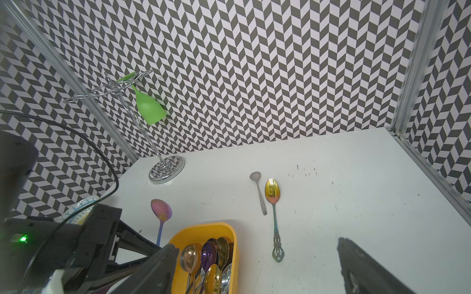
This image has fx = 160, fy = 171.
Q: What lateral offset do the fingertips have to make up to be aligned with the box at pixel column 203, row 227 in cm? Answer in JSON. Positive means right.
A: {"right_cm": -10.3}
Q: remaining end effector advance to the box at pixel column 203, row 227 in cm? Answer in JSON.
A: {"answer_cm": 20.1}
